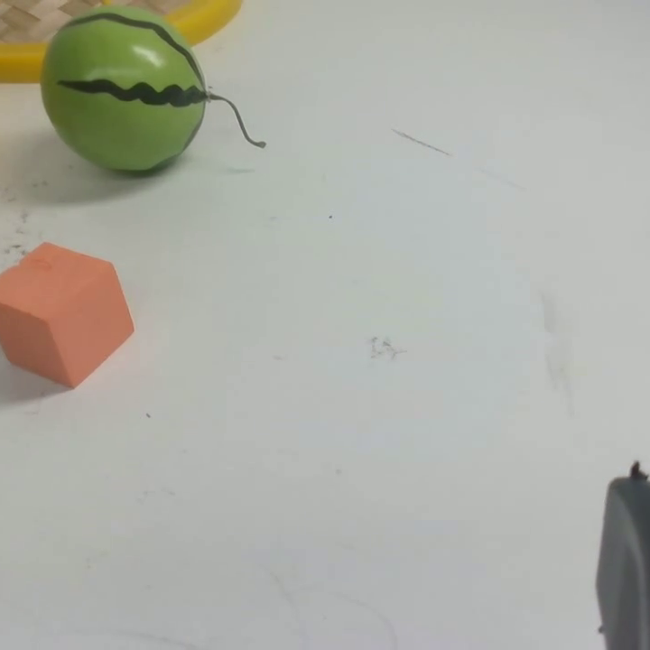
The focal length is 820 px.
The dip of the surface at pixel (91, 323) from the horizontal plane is 90°.
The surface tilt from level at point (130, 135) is 81°.
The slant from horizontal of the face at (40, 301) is 2°.
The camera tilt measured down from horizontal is 43°.
